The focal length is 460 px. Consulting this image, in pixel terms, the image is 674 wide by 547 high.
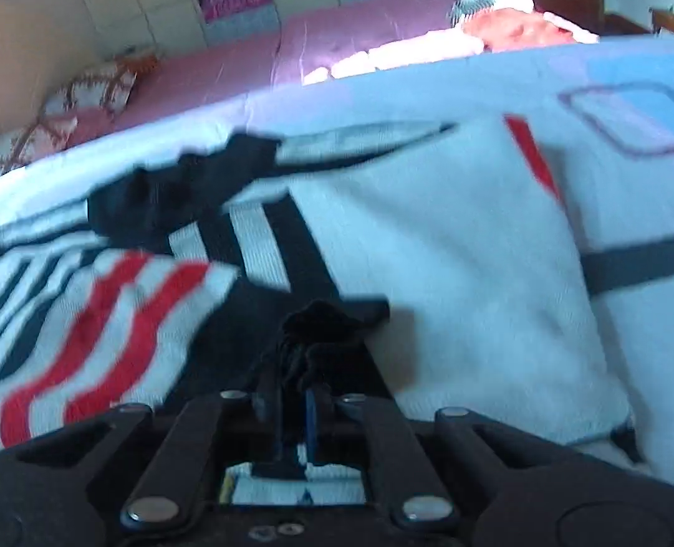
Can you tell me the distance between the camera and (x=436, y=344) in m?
0.164

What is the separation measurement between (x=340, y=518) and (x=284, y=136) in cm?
29.5

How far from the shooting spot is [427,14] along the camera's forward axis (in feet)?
4.546

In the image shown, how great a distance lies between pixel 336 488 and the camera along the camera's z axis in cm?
12.6

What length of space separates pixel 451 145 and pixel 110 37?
259.3 cm

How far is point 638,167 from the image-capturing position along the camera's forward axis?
0.761ft

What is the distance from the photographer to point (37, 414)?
16.4 cm

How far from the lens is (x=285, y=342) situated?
14.2 cm

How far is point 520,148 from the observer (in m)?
0.232

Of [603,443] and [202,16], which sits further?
[202,16]

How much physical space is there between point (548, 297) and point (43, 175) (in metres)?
0.465

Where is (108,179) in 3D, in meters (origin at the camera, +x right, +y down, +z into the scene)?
(-0.191, -0.080, 0.351)

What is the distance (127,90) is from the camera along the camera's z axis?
4.927ft

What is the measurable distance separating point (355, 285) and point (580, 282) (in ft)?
0.310

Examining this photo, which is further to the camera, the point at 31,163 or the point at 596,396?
the point at 31,163

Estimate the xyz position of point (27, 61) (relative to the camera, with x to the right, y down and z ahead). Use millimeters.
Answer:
(-1236, -870, 1426)

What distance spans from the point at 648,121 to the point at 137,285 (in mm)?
343

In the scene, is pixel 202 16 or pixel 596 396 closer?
pixel 596 396

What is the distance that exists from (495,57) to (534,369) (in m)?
0.332

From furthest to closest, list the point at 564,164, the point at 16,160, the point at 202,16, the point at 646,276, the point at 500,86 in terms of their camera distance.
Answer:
1. the point at 202,16
2. the point at 16,160
3. the point at 500,86
4. the point at 564,164
5. the point at 646,276

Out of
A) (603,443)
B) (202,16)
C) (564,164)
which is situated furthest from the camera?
(202,16)

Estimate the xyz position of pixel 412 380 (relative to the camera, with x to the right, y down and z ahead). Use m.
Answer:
(0.026, 0.037, 0.156)

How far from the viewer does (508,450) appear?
0.253ft
